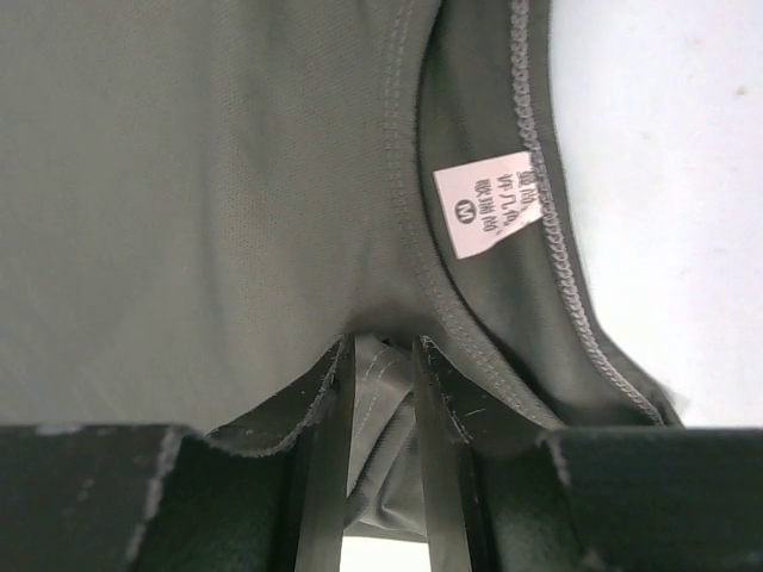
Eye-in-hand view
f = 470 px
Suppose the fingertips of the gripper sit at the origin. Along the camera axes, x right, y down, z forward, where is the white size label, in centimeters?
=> [3.0, -4.2, -1.1]
